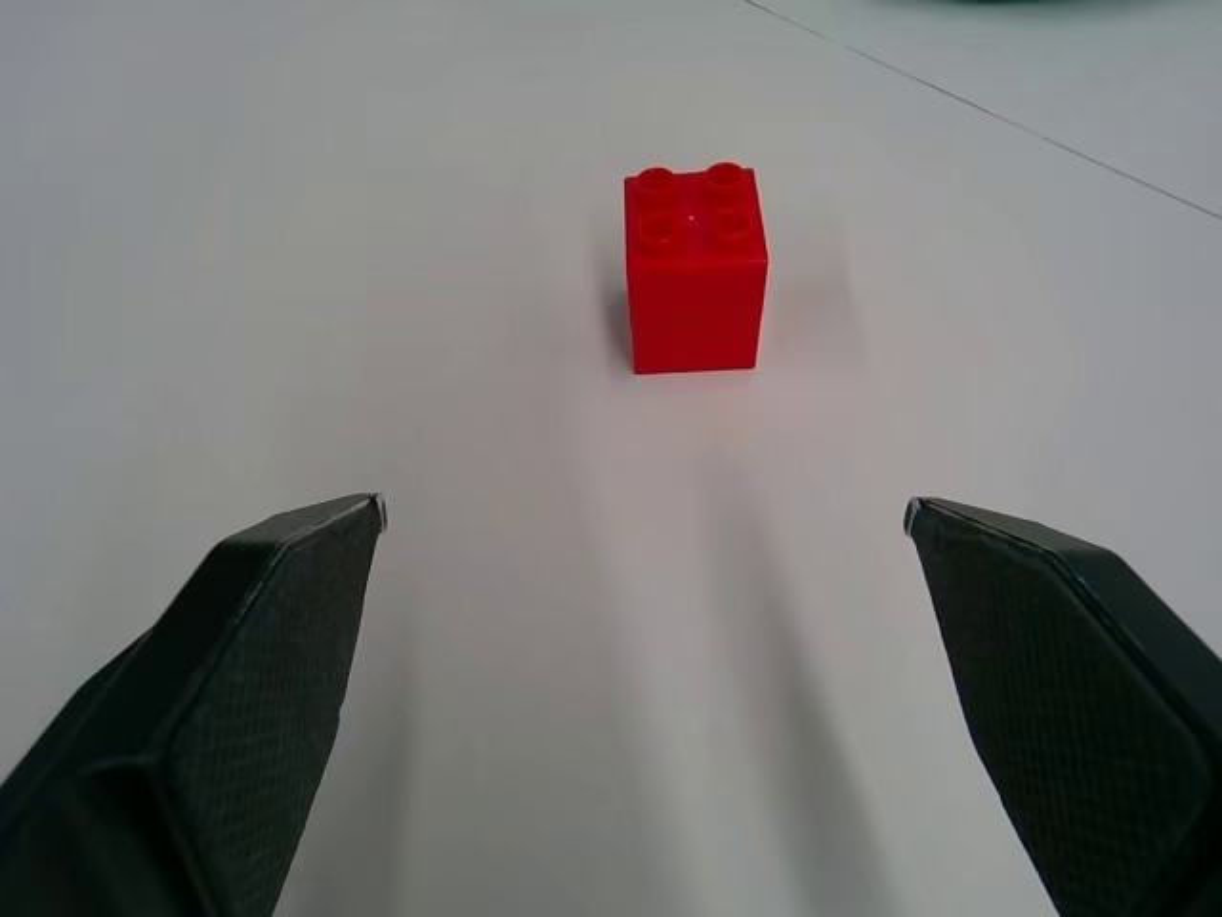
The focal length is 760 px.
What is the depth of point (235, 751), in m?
0.062
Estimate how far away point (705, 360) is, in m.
0.187
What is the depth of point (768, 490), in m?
0.169
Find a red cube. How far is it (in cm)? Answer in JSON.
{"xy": [695, 264], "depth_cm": 16.2}
